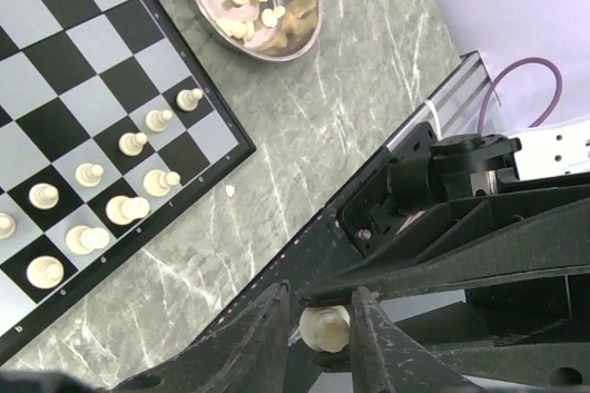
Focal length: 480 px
How far do I shift left or right to line up with the tiny cream pawn at [157, 117]? (in mm)
=> 127 mm left.
What side-to-side motion aligns the claw with the black-and-white checkered board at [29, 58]? (in mm)
=> 190 mm left.
Does reaching the steel bowl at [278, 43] mean moving the hand left or right?
=> Left.
How far left or right of the fingertips is the white pawn at [190, 95]? (in mm)
=> 105 mm left.
How far ahead, along the approach direction, is the white pawn at [190, 95] from the gripper fingers? (in mm)
=> 224 mm.
